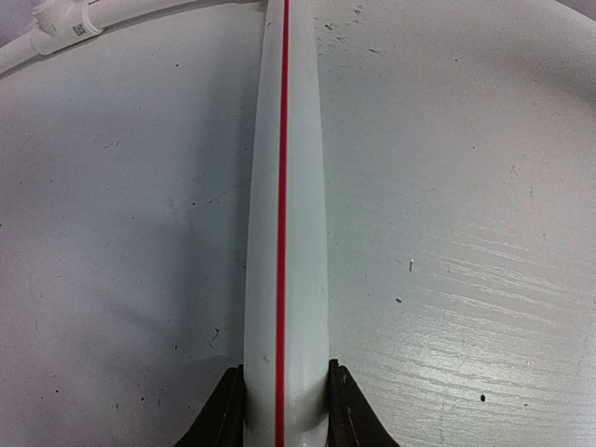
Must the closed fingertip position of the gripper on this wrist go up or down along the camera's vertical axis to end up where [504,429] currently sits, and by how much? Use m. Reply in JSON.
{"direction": "down", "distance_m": 0.024}

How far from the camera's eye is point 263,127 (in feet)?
0.41

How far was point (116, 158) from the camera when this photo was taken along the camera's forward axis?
0.14 m

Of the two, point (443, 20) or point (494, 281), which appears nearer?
point (494, 281)

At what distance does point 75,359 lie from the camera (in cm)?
10.4

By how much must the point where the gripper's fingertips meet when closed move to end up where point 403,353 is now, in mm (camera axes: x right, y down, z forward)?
(37, -7, 1)

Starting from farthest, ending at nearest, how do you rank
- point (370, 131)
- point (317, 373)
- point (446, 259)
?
point (370, 131) > point (446, 259) > point (317, 373)

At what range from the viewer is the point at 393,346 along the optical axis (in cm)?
9.5

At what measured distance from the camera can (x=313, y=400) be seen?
0.258 feet

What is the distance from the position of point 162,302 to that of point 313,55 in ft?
0.43

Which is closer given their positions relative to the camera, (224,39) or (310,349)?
(310,349)

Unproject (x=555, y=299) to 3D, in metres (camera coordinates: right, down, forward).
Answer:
(0.104, 0.032, 0.092)

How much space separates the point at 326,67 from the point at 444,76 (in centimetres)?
6.0

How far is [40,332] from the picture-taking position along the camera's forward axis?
0.11 m

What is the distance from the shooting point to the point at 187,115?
14.3 cm

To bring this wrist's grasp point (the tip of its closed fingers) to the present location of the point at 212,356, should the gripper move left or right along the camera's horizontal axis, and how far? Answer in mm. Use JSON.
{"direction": "left", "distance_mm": 27}

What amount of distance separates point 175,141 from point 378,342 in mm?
119

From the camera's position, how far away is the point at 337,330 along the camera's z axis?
0.10m

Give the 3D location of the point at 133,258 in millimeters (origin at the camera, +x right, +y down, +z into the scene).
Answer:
(-64, 17, 118)

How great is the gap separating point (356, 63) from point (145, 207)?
0.12 meters

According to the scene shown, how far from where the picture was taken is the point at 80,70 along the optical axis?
0.17 metres

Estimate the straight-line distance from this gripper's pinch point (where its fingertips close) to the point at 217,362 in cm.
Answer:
2.6

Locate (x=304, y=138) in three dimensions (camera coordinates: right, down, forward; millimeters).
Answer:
(5, -30, 118)

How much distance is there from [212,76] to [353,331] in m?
0.14

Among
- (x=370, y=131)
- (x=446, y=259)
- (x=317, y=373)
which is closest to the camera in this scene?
(x=317, y=373)

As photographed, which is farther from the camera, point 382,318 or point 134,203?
point 134,203

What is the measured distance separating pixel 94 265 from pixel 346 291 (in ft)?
0.34
